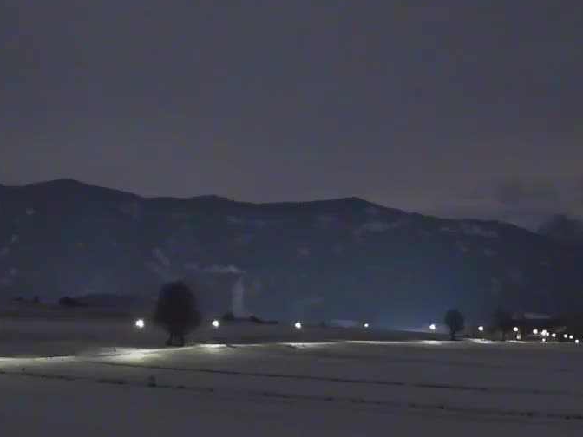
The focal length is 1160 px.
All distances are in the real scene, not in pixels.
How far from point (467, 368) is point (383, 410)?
28.6 metres

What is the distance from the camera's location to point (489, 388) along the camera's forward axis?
49072mm

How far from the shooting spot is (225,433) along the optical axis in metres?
29.2

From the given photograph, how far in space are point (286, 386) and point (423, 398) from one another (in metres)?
5.75

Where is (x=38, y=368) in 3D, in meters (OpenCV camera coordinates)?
(-10.41, 6.32, 50.15)

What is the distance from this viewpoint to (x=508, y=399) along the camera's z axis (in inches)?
1717

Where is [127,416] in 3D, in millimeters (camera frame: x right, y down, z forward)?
(-4374, 5370, 32066)

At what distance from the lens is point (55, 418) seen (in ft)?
101

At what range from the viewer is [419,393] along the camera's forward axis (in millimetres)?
45271

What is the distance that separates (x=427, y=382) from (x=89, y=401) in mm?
19763

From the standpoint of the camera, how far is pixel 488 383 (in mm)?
52397

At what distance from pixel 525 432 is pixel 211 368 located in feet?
82.3

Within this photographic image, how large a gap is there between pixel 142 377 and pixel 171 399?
920cm

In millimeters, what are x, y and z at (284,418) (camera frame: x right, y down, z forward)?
(-189, 5722, 33342)

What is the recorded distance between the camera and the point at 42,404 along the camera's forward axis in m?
34.3

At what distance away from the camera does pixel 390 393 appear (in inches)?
1755

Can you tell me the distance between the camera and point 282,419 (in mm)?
33065
